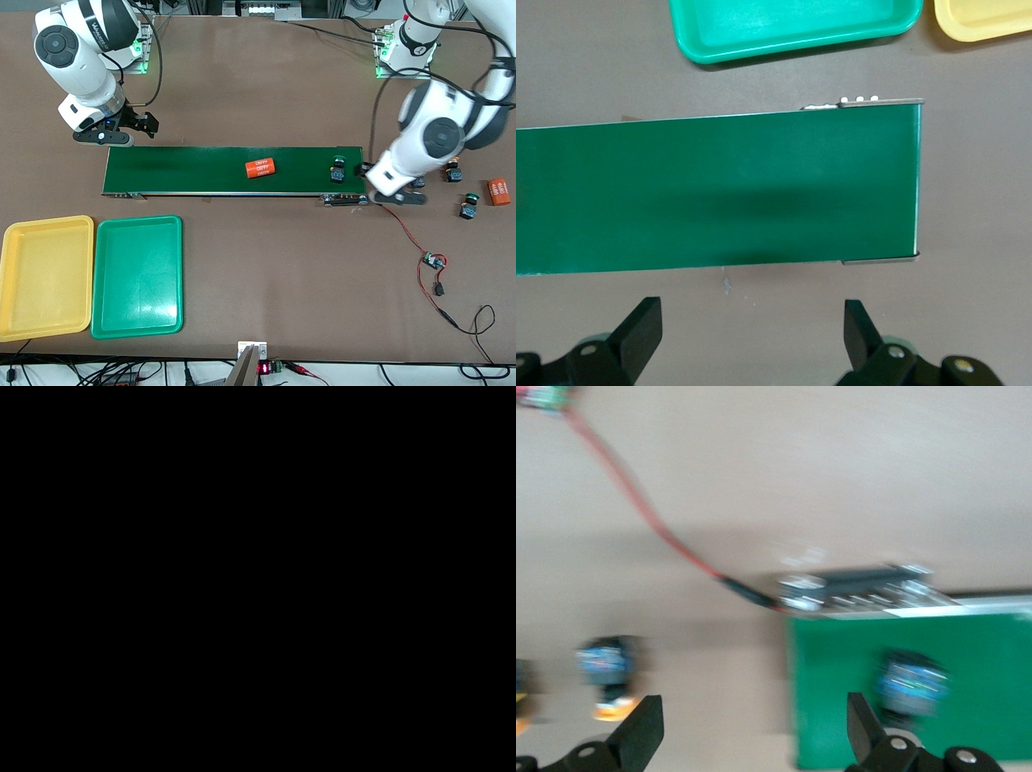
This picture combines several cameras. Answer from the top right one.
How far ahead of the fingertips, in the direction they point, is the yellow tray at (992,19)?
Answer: Looks like 18.3 cm.
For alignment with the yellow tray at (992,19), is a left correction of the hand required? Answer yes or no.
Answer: No
